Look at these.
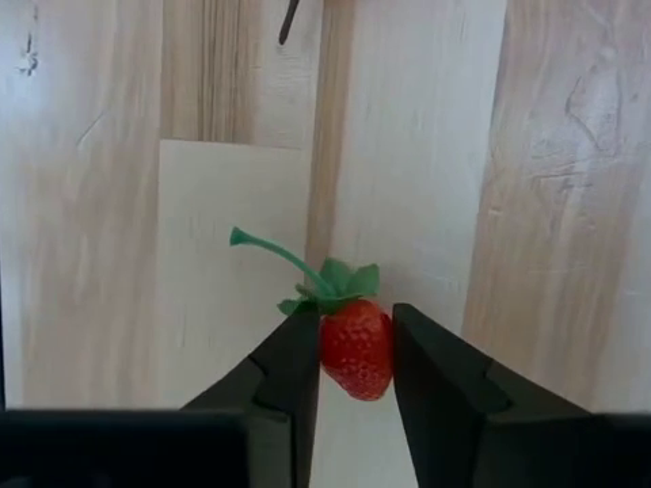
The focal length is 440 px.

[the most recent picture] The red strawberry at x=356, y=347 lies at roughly 10.1cm from the camera.
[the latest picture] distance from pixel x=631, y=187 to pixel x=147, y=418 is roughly 11.7cm
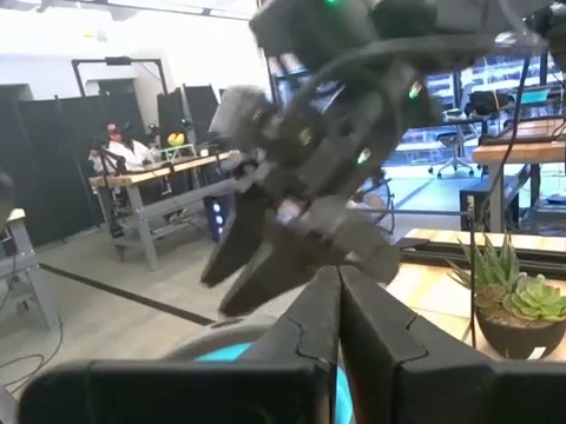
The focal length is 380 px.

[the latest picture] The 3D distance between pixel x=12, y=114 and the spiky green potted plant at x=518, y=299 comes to 452.0cm.
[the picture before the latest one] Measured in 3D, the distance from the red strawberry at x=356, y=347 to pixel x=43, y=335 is 10.3cm.
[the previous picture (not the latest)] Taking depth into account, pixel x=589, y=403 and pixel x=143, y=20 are 15.6cm apart.
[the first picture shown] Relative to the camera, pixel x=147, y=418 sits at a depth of 3.5cm.
